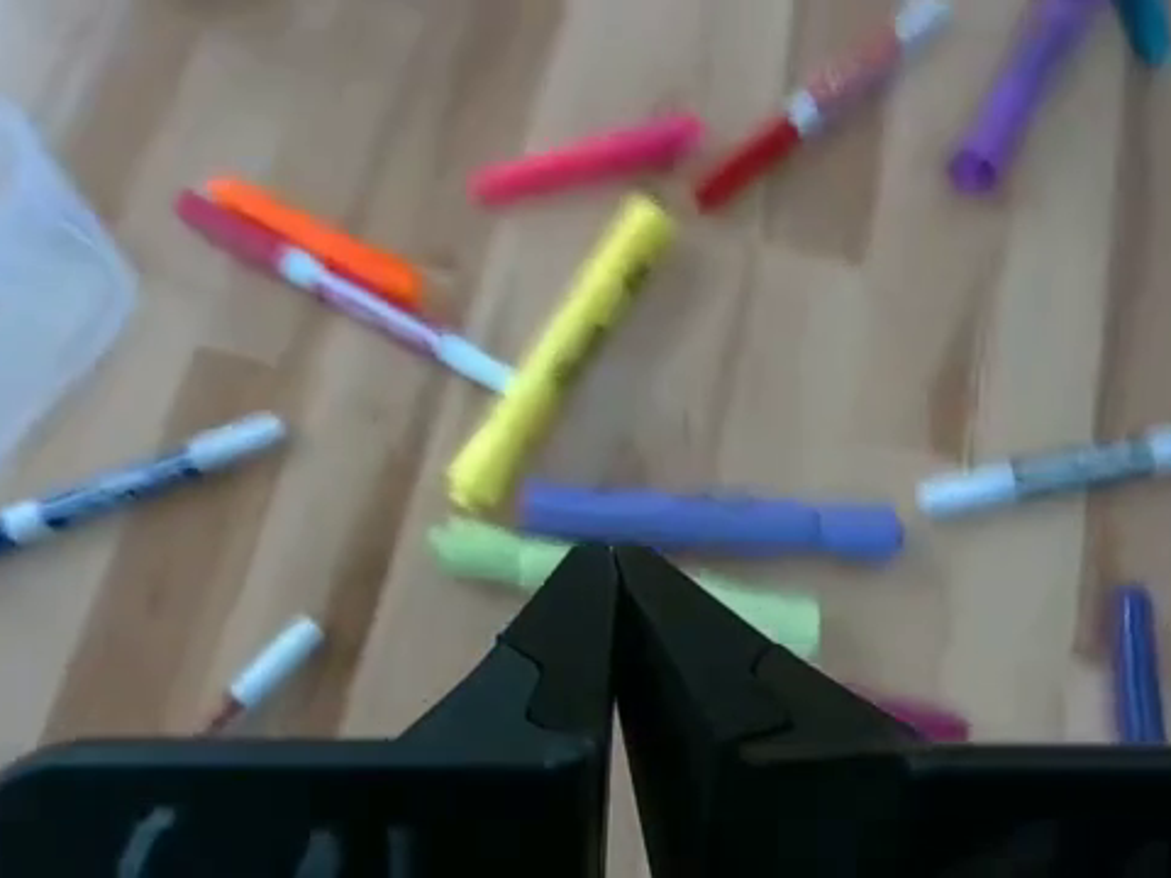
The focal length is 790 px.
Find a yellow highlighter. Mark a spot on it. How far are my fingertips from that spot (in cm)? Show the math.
Where the fingertips would meet: at (623, 584), depth ~ 11.0 cm
Yellow highlighter: at (562, 354), depth ~ 25.8 cm
Ahead = object depth - fingertip depth = 25.8 - 11.0 = 14.8 cm
Right of the fingertips ~ -0.6 cm
Down from the fingertips ~ -4.9 cm
Distance = sqrt(ahead**2 + right**2 + down**2) = sqrt(14.8**2 + (-0.6)**2 + (-4.9)**2) = 15.6 cm
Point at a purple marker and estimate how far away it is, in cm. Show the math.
Position in the image: (711, 520)
Edge pixels: (517, 511), (904, 536)
Apparent span = sqrt((904 - 517)**2 + (536 - 511)**2) = 388 px
Physical span ~ 12.1 cm
Depth = focal length * physical span / apparent span = 790 * 12.1 / 388 = 24.6 cm
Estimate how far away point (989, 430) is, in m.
0.271
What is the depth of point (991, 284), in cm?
28.5
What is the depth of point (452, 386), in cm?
27.0
